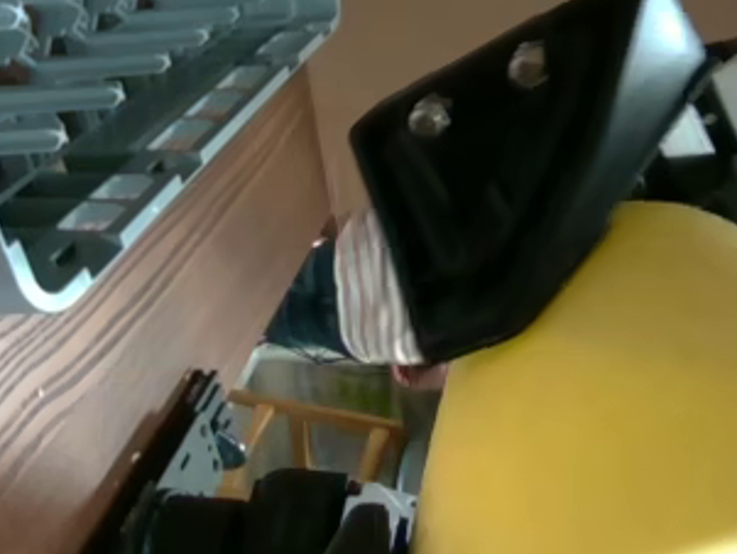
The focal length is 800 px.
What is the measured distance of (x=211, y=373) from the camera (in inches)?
25.66

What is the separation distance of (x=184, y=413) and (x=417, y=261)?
53.9 centimetres

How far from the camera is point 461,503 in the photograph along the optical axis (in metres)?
0.07

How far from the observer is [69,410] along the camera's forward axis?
49.8 centimetres

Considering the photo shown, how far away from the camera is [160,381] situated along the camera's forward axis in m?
0.60

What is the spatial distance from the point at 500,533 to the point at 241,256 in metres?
0.69

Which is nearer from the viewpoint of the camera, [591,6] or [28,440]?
[591,6]

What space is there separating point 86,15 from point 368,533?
1.535ft

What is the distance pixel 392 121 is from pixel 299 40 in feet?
1.68

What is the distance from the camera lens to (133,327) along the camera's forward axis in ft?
1.86

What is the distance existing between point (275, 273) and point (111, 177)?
398mm

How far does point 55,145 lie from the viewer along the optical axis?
348mm

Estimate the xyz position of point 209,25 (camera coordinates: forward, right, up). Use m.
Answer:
(0.515, -0.102, 0.162)

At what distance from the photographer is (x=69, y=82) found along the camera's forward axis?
44.8 cm

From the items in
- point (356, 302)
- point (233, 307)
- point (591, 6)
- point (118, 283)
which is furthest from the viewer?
point (356, 302)

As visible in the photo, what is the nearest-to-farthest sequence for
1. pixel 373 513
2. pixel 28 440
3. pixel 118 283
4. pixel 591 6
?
pixel 373 513
pixel 591 6
pixel 28 440
pixel 118 283

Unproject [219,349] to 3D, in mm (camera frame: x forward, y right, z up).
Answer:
(693, -128, -62)

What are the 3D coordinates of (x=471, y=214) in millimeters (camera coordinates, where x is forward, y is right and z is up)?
(110, 14, 9)

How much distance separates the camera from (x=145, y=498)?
53.1 centimetres

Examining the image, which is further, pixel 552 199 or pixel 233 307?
pixel 233 307

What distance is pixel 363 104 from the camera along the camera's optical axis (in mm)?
893

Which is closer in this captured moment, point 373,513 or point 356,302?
point 373,513

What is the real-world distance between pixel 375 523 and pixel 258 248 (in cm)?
69.9
